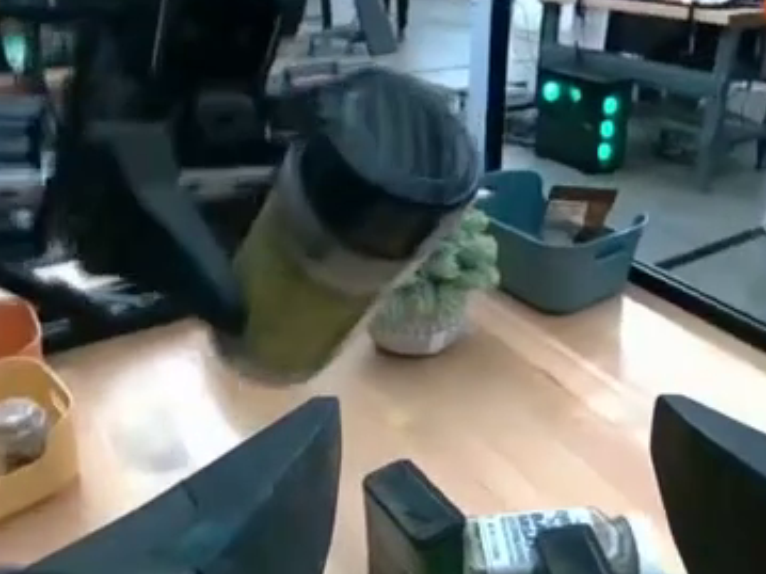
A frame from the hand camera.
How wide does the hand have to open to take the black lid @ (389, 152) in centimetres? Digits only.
4.6
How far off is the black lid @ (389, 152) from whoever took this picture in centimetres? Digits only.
17.0
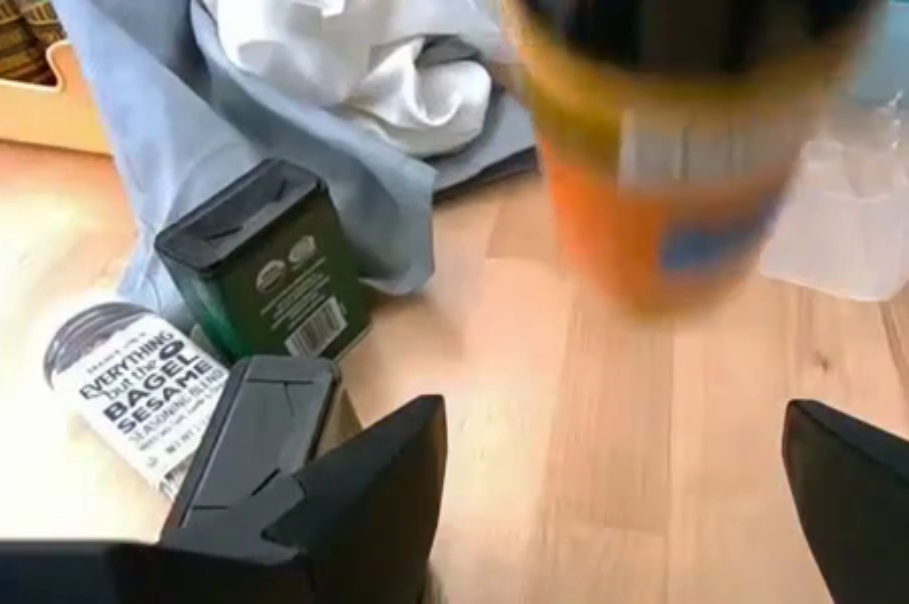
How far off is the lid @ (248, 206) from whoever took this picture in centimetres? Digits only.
22.8
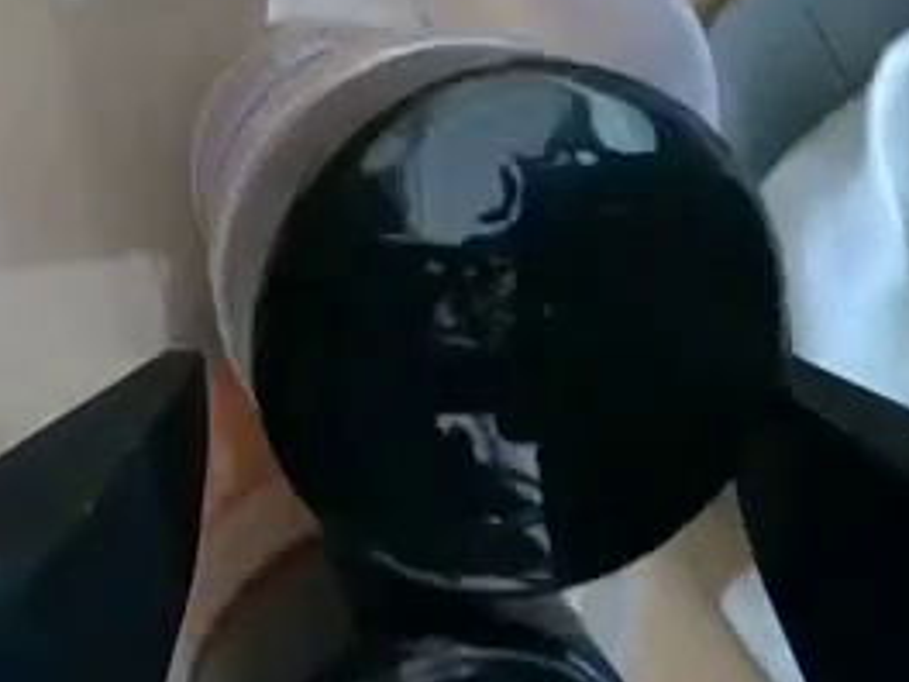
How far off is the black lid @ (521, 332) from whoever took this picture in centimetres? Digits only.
8.6
